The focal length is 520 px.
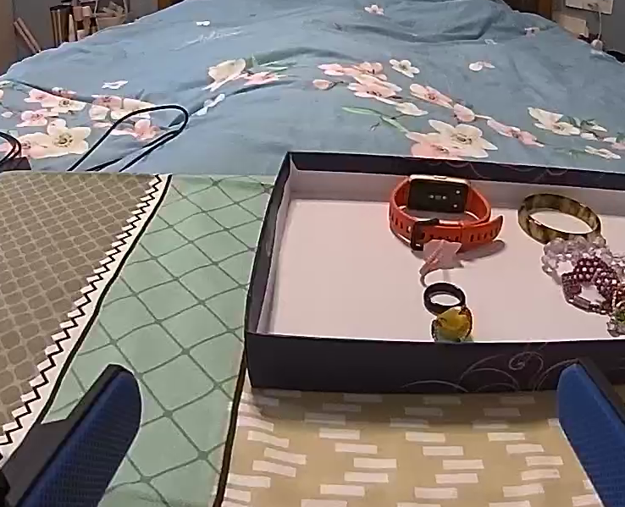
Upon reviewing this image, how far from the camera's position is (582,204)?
0.351m

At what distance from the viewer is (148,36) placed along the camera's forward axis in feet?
3.983

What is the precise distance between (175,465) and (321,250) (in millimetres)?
163

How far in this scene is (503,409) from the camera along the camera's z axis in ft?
0.687

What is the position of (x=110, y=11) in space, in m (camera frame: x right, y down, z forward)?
(-0.996, -1.146, 2.192)

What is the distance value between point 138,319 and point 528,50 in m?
1.382

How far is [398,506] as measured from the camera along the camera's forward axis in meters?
0.172

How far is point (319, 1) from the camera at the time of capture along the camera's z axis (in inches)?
63.99

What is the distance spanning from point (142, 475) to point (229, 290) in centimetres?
12.0

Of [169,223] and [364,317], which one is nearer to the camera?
[364,317]

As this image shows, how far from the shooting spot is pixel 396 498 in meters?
0.175

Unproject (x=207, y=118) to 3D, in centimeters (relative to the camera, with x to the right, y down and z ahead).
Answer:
(-13.9, -17.5, 65.6)

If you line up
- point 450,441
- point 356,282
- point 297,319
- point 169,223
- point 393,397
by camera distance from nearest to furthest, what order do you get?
point 450,441 → point 393,397 → point 297,319 → point 356,282 → point 169,223

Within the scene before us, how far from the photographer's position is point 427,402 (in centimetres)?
21.5

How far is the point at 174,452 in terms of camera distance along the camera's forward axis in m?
0.189

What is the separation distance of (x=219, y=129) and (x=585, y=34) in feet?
7.190

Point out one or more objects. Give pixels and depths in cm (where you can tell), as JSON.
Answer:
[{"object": "yellow-green ring", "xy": [453, 324]}, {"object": "black cable", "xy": [4, 157]}, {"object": "dark blue tray", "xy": [512, 365], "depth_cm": 20.5}, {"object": "brown bangle", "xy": [559, 217]}, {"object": "orange watch", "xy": [440, 208]}]
